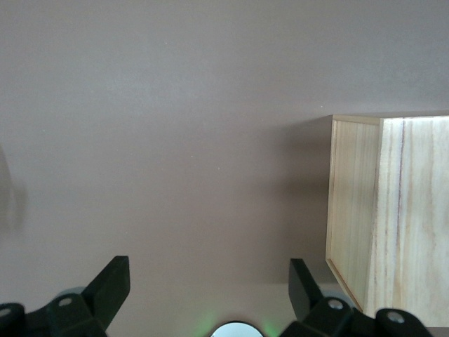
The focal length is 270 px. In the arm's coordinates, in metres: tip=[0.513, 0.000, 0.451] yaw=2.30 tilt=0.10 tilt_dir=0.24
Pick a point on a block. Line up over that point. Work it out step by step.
Block: pixel (387, 242)
Where the gripper would land: (232, 162)
Gap right in the picture ≈ 0.243 m
Gap up in the picture ≈ -0.095 m
Picture right, in the arm's axes = (cos(yaw), sin(yaw)) = (cos(2.30), sin(2.30)) = (-0.666, 0.746)
Picture up, in the arm's axes = (-sin(yaw), cos(yaw)) = (-0.746, -0.666)
Move = gap right × picture right + gap up × picture up = 0.243 × (-0.666, 0.746) + (-0.095) × (-0.746, -0.666) = (-0.091, 0.245) m
Goal = tip + move = (0.513, 0.000) + (-0.091, 0.245) = (0.422, 0.245) m
Distance to move = √((-0.091)² + 0.245²) = 0.261 m
Lined up before the move (within 0.02 m)? 0.261 ≥ 0.02, so no
